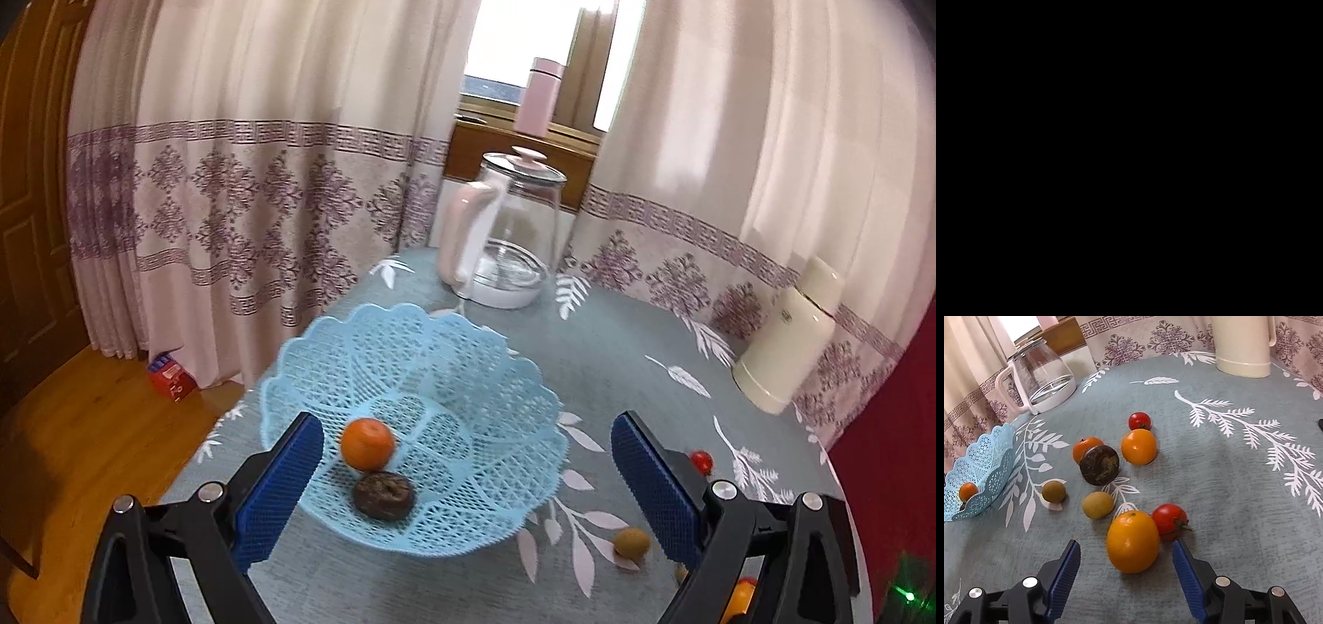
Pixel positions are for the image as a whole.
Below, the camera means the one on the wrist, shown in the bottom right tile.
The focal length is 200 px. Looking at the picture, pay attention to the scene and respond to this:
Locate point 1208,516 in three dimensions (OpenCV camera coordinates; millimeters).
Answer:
(61, 36, 149)

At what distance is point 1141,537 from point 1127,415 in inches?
8.61

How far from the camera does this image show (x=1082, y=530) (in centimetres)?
17.5

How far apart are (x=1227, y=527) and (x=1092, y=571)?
112 millimetres

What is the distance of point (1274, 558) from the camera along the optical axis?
106 millimetres

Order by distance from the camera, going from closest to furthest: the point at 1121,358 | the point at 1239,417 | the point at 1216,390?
1. the point at 1239,417
2. the point at 1216,390
3. the point at 1121,358

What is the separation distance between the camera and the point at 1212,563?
0.398 feet

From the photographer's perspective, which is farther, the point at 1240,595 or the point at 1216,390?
the point at 1216,390

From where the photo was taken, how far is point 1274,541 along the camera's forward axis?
114 millimetres

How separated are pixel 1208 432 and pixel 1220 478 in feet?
0.23

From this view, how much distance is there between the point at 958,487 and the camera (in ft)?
0.94

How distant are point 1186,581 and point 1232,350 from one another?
0.40m

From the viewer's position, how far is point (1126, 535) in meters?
0.12

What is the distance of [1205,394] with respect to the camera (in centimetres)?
28.2

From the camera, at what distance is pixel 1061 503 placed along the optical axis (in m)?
0.21

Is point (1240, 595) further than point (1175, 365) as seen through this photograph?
No

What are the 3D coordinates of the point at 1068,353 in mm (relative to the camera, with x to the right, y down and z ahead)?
(-224, -422, 593)
